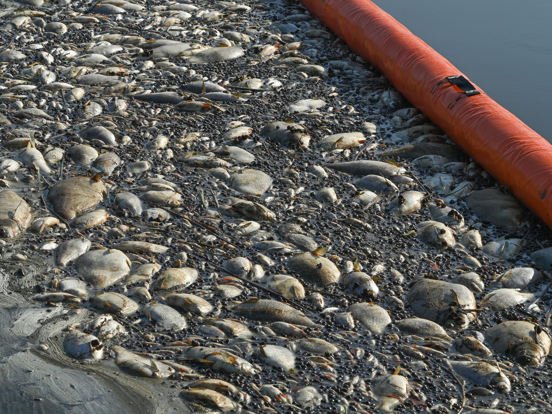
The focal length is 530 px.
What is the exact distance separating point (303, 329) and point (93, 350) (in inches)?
50.7

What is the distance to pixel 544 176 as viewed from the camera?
14.8ft

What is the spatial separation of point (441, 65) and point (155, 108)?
10.5ft

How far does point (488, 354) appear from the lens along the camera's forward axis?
3.34 metres

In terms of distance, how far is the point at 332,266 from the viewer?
3898 millimetres

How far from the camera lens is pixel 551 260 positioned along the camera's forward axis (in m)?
4.10

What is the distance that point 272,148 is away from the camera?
5.35 meters

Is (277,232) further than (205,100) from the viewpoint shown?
No

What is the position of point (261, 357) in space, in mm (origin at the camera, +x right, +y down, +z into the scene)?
(-85, 901, 3199)

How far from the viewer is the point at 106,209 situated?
4371mm

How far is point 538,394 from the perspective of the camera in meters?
3.10

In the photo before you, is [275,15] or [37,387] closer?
[37,387]

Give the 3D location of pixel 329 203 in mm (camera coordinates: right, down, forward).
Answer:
(467, -29, 4633)

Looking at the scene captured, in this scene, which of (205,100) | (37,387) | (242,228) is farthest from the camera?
(205,100)

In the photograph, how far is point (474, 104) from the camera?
5371 millimetres

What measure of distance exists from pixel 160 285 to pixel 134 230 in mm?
710

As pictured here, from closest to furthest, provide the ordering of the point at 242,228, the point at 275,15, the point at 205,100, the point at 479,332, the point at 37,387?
the point at 37,387, the point at 479,332, the point at 242,228, the point at 205,100, the point at 275,15

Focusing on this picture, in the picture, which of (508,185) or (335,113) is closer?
(508,185)

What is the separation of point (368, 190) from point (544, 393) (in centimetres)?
221

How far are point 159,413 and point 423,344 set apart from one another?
1.66 m

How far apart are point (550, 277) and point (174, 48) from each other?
16.9ft

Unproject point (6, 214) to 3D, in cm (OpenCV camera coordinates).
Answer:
(-205, 6, 407)

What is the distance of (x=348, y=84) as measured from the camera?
6668mm
